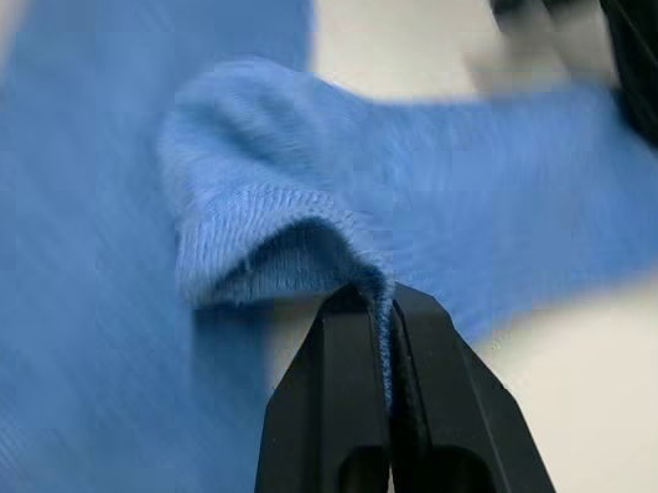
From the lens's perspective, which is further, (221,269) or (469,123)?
(469,123)

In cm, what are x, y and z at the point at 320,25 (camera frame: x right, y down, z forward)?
(-0.3, -7.0, 15.3)

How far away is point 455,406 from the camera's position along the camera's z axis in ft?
0.206

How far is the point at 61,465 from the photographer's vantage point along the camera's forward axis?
0.093 meters

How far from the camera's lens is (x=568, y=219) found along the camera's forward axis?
0.146m

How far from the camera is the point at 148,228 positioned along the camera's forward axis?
0.369ft

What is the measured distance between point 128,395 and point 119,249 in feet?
0.107

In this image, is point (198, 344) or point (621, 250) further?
point (621, 250)

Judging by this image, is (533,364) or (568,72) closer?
(533,364)

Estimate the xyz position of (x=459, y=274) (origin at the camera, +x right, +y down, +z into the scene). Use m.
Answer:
(0.033, 0.007, 0.123)

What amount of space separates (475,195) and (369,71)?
0.166ft

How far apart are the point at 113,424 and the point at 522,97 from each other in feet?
0.502

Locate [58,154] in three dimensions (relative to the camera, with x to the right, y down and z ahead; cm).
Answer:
(-6.6, -2.3, 11.7)

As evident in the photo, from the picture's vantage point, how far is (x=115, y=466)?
0.310 feet

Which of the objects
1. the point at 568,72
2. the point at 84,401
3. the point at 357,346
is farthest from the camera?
the point at 568,72

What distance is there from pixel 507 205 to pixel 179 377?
0.101m

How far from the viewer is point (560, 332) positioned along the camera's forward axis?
0.132 metres

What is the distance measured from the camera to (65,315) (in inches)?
4.04

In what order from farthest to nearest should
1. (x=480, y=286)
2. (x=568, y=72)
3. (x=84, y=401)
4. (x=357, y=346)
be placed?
(x=568, y=72) → (x=480, y=286) → (x=84, y=401) → (x=357, y=346)

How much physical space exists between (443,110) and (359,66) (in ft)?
0.096

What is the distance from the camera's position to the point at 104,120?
0.122m

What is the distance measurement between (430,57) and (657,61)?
0.076 m

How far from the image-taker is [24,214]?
0.110 m
